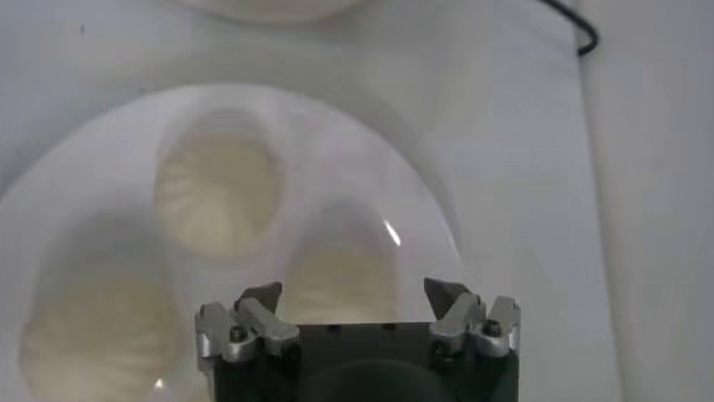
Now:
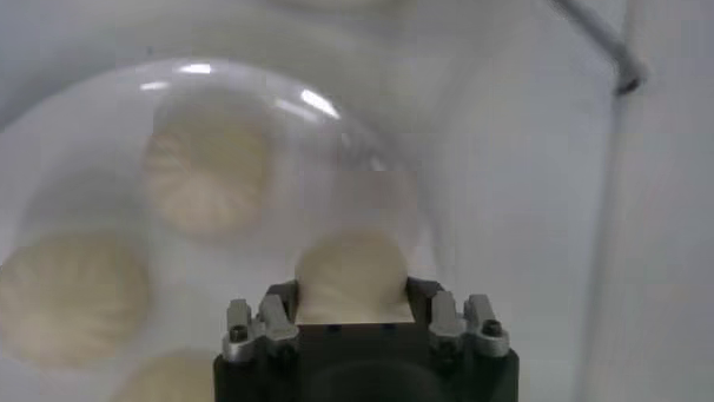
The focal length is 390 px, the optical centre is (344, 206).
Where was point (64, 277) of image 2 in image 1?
[92, 322]
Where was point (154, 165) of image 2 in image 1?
[166, 195]
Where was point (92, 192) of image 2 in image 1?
[108, 232]
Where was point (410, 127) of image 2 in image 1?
[401, 121]
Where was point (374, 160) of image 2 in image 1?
[375, 155]
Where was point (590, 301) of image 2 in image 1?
[605, 255]
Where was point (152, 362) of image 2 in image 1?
[194, 395]
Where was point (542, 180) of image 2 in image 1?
[532, 150]
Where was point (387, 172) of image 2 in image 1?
[389, 164]
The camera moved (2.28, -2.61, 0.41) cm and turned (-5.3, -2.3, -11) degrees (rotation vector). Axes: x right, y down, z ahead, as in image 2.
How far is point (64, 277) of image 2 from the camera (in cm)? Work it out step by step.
In image 1: (92, 322)
Lens distortion: small
Corrected for the turn = (92, 322) rotated by (5.3, 2.3, 11) degrees = (104, 235)
Shift in y = 235 − 277 = -42 px
Pixels from centre = 235 − 206 = 29 px
Depth = (focal length × move down − pixels from centre × move ahead) / shift = (390 × (-2.61) − 29 × 0.41) / (-42) = (-1017.9 − 11.89) / (-42) = -1029.79 / (-42) = 24.5 cm
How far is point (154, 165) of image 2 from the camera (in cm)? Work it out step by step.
In image 1: (166, 195)
Lens distortion: small
Corrected for the turn = (166, 195) rotated by (5.3, 2.3, 11) degrees = (191, 127)
Shift in y = 127 − 165 = -38 px
Pixels from centre = 127 − 206 = -79 px
Depth = (focal length × move down − pixels from centre × move ahead) / shift = (390 × (-2.61) − (-79) × 0.41) / (-38) = (-1017.9 − (-32.39)) / (-38) = -985.51 / (-38) = 25.9 cm
